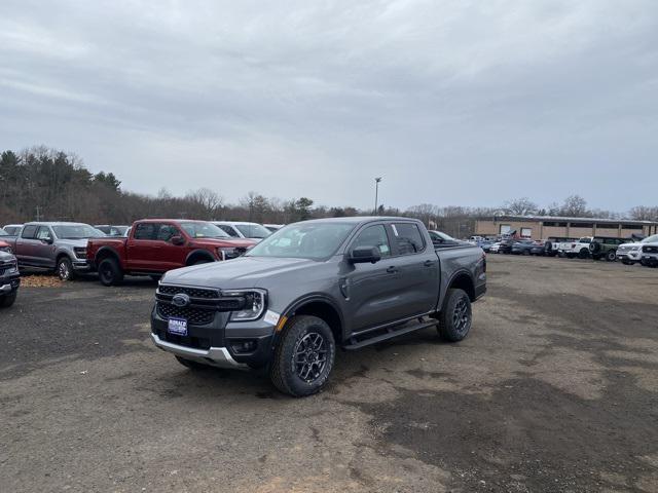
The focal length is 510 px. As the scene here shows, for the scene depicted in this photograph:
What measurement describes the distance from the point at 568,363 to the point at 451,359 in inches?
58.3

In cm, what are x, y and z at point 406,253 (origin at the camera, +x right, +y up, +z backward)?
(102, -9, -667)

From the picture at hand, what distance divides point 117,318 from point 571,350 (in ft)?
24.5

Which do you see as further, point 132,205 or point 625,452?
point 132,205

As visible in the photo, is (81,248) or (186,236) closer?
(186,236)

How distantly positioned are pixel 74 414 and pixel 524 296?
11649 mm

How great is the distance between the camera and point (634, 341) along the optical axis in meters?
7.96

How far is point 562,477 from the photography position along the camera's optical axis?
356 centimetres

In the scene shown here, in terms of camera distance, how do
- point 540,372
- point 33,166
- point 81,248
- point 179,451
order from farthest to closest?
point 33,166
point 81,248
point 540,372
point 179,451

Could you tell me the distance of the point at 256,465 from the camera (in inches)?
144

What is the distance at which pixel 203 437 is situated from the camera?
4.14 meters

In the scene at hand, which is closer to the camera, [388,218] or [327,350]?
[327,350]

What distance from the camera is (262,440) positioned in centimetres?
409

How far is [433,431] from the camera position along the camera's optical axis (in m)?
4.29

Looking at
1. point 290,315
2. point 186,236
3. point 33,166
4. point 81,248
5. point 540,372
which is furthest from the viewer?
point 33,166

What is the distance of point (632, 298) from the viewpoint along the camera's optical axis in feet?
44.4

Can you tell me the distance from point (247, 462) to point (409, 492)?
3.88 feet

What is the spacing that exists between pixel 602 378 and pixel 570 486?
293 cm

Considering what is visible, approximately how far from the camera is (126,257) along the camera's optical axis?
13.3m

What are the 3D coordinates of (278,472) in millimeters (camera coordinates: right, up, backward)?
(-355, -1583, -3551)

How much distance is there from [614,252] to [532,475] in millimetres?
39875

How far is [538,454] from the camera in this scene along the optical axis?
390 cm

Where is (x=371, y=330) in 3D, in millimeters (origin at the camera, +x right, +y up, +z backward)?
(492, -966, -5863)
